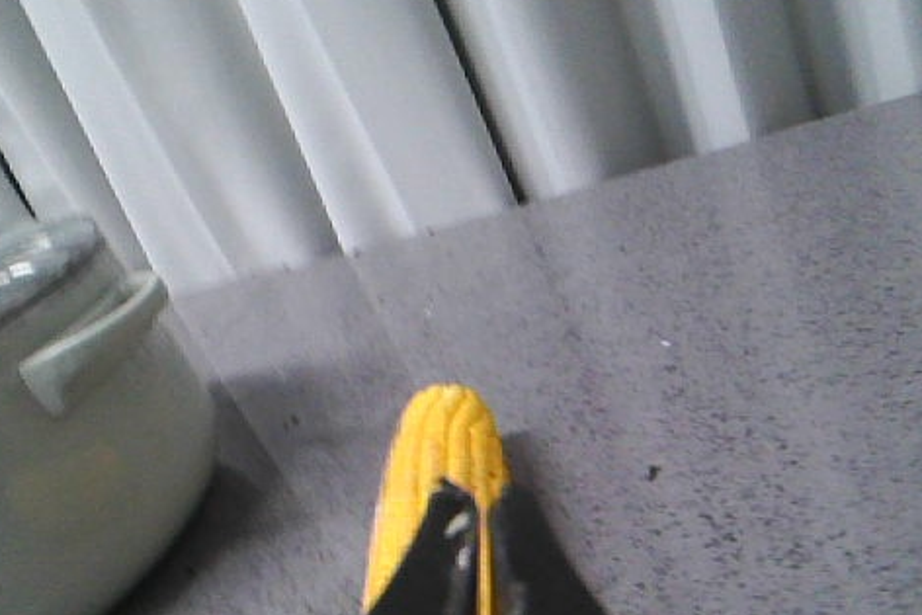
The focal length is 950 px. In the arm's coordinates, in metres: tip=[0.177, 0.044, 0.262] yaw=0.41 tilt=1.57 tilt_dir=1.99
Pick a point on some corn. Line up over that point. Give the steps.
Corn: at (446, 440)
Going straight down, the gripper lands: below the image
Error right in the image ≈ -0.052 m
Error up in the image ≈ 0.214 m
Image right, in the arm's axes = (cos(yaw), sin(yaw)) = (cos(0.41), sin(0.41)) = (0.917, 0.399)
Image up, in the arm's axes = (-sin(yaw), cos(yaw)) = (-0.399, 0.917)
Move = error right · image right + error up · image up = -0.052 · (0.917, 0.399) + 0.214 · (-0.399, 0.917) = (-0.133, 0.175) m
Goal = tip + move = (0.177, 0.044) + (-0.133, 0.175) = (0.044, 0.219) m
Distance to move = √((-0.133)² + 0.175²) = 0.220 m
Lined up before moving (within 0.02 m)? 0.220 ≥ 0.02, so no
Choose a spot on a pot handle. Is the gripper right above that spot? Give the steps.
Pot handle: at (83, 358)
Going straight down, the gripper lands: below the image
Error right in the image ≈ -0.168 m
Error up in the image ≈ 0.236 m
Image right, in the arm's axes = (cos(yaw), sin(yaw)) = (cos(0.41), sin(0.41)) = (0.917, 0.399)
Image up, in the arm's axes = (-sin(yaw), cos(yaw)) = (-0.399, 0.917)
Move = error right · image right + error up · image up = -0.168 · (0.917, 0.399) + 0.236 · (-0.399, 0.917) = (-0.248, 0.149) m
Goal = tip + move = (0.177, 0.044) + (-0.248, 0.149) = (-0.071, 0.193) m
Distance to move = √((-0.248)² + 0.149²) = 0.289 m
Lined up (within 0.02 m)? 0.289 ≥ 0.02, so no
